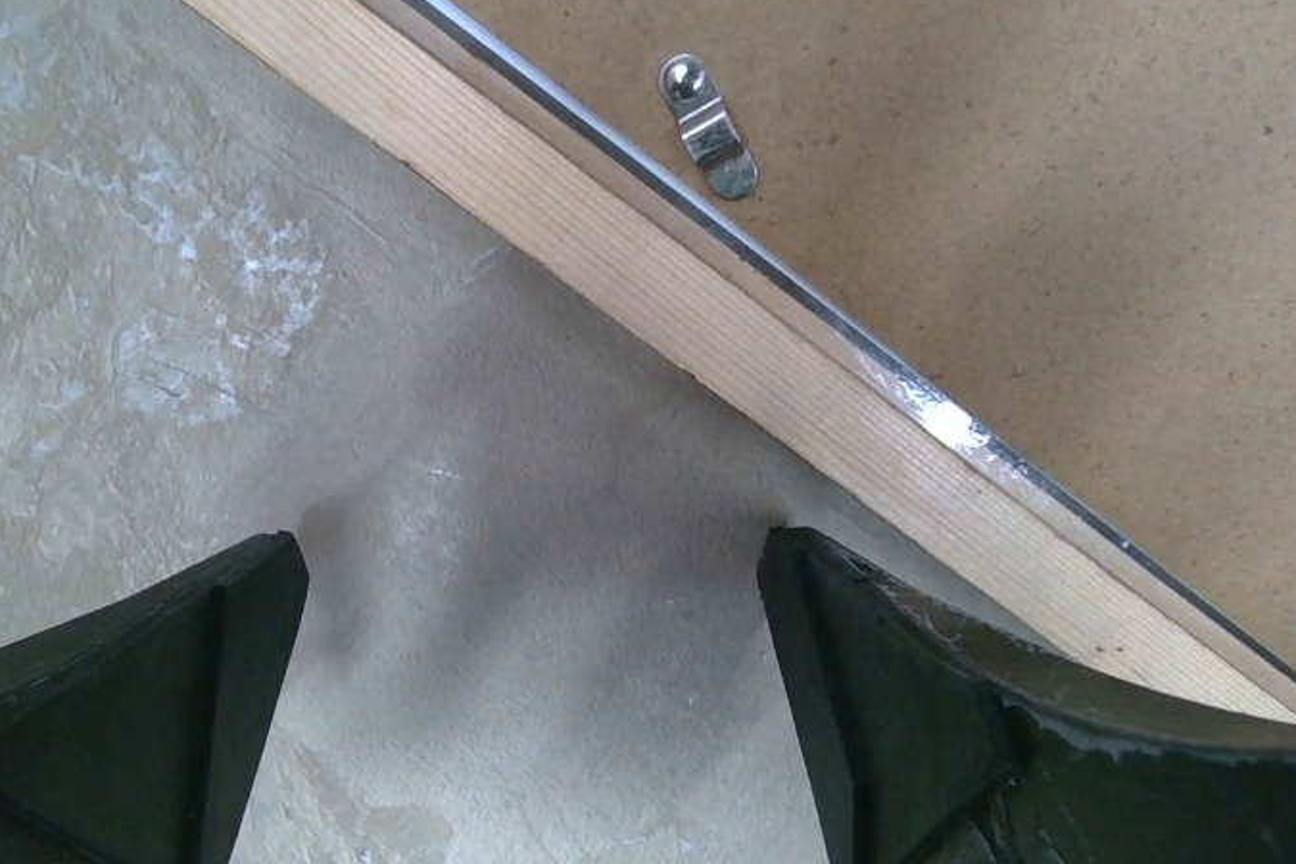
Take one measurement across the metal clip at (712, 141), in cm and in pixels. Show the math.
Real span ≈ 2.5 cm
Opposite edges: (670, 58), (742, 198)
Span in the image = sqrt((742 - 670)^2 + (198 - 58)^2) = 157 px
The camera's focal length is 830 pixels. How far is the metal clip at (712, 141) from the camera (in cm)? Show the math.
Depth = focal length * real span / span in the image = 830 * 2.5 / 157 = 13.2 cm
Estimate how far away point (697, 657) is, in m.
0.16
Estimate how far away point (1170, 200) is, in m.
0.13
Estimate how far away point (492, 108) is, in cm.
11.7
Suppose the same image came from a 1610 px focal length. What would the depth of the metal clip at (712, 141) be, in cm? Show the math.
Depth = focal length * real span / span in the image = 1610 * 2.5 / 157 = 25.6 cm
